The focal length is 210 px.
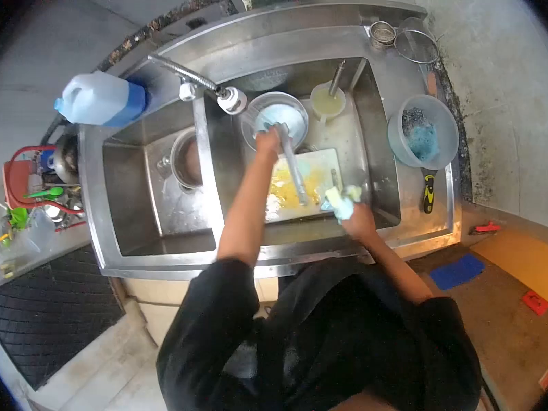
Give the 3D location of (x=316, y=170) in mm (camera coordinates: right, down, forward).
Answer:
(168, -138, 818)

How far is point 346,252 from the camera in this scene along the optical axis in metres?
0.475

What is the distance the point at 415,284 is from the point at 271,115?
2.403 ft

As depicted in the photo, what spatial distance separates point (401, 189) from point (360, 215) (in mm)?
174

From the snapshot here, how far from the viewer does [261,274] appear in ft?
1.865

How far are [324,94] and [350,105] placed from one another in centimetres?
18.6

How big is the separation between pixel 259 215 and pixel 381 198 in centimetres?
58.9

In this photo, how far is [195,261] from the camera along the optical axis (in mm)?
648

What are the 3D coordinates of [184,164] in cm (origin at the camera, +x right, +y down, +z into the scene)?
(-39.5, -18.3, 85.9)

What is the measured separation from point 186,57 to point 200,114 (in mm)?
223

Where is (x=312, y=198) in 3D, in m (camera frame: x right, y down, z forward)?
(0.154, -0.030, 0.839)

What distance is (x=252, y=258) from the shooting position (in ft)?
1.166

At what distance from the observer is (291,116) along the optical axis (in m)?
0.753

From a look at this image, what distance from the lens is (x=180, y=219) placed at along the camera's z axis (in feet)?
3.166

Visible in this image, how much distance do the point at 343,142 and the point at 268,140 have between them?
474mm

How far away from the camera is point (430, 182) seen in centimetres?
46.4

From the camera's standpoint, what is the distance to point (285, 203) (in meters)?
0.848

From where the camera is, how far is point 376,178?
2.509 feet

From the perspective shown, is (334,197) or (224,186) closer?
(334,197)
